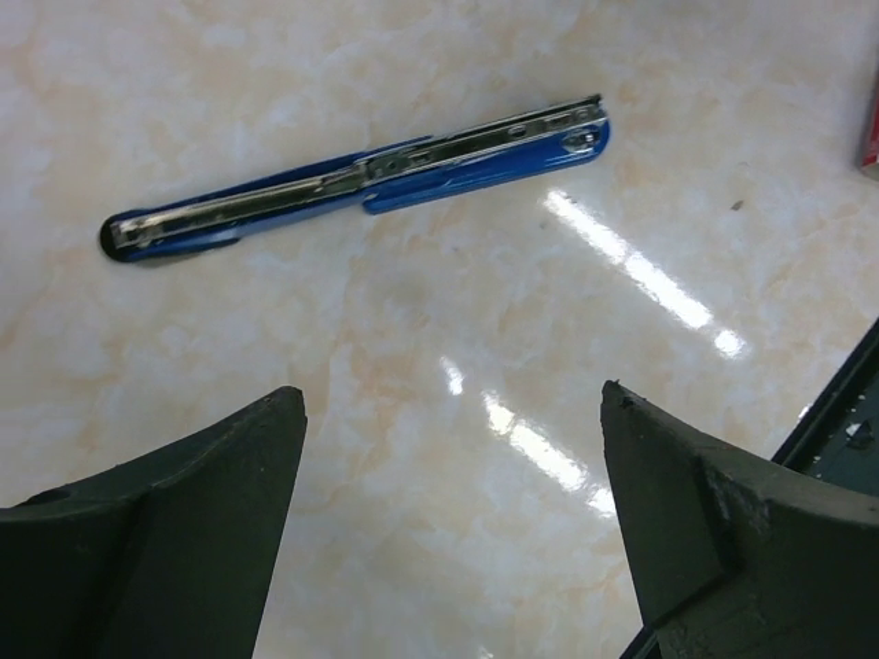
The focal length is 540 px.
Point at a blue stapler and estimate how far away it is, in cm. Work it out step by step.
Pixel: (404, 175)
Opposite edges: (102, 247), (608, 125)
Apparent size = √((608 − 102)² + (247 − 125)²) = 520 px
True size ≈ 28.8 cm
Distance from the camera = focal length × true size ÷ apparent size = 540 × 28.8 ÷ 520 = 29.9 cm
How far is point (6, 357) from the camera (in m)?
0.299
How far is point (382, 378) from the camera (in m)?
0.311
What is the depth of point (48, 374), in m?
0.301
